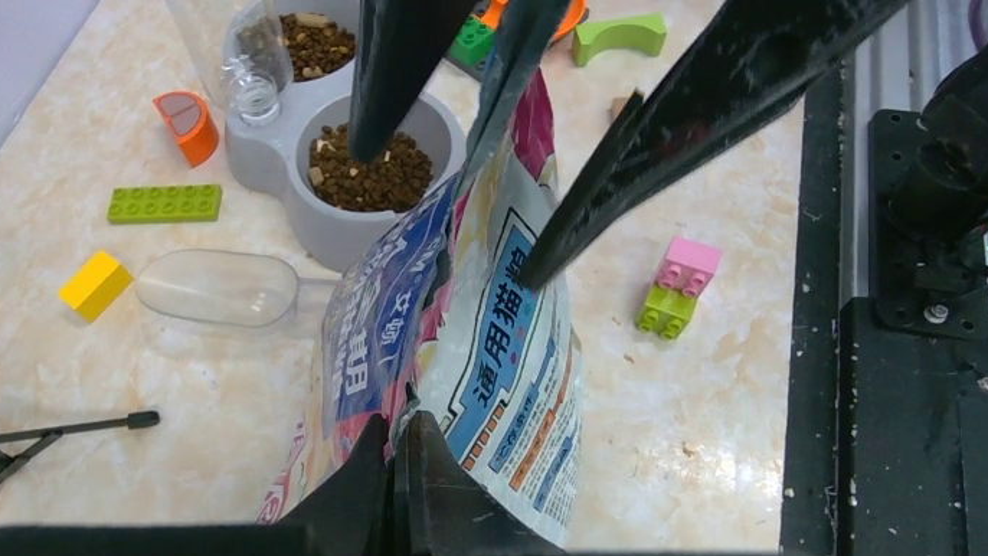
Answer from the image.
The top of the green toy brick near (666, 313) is 3.0cm above the table.
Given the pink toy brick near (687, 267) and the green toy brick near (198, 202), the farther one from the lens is the green toy brick.
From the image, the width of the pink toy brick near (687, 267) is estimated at 3.2cm.
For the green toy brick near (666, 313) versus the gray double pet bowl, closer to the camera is the green toy brick.
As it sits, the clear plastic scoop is 5.5cm tall.
